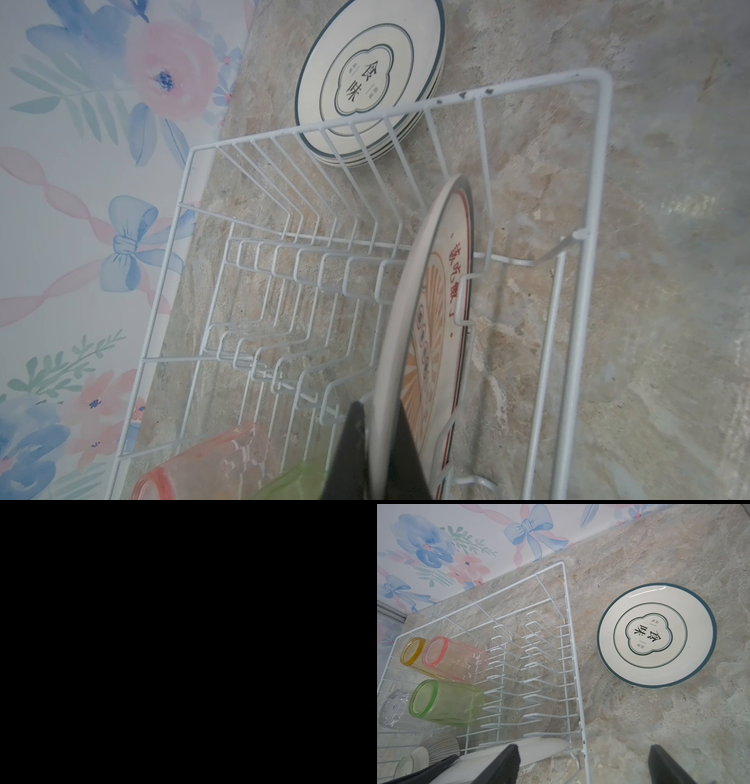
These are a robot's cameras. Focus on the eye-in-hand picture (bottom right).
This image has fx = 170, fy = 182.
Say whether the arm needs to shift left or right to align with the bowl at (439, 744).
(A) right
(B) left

(B) left

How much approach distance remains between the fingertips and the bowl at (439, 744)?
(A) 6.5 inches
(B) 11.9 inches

(A) 6.5 inches

